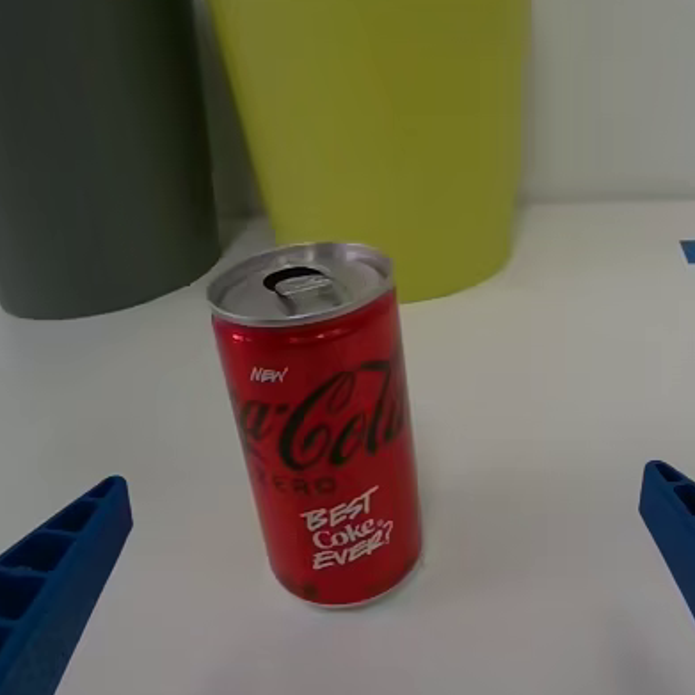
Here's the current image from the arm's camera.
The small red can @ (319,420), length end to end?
Best guess, 11.1 cm.
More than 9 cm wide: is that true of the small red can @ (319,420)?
no
